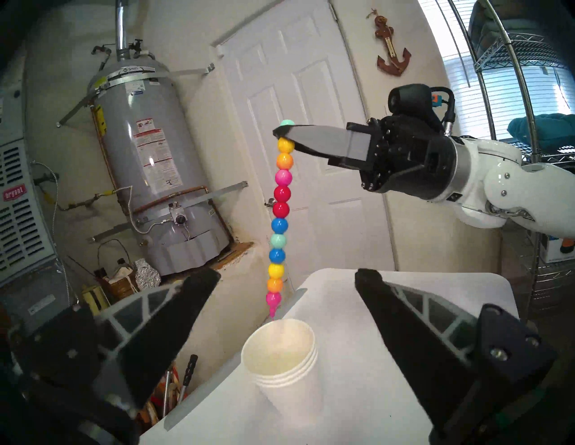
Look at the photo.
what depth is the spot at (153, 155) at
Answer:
About 1266 mm.
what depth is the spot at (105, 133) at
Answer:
About 1175 mm.
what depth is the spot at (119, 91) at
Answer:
About 1130 mm.
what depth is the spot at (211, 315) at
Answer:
About 1295 mm.
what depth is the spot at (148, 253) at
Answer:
About 1366 mm.
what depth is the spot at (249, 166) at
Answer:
About 1545 mm.
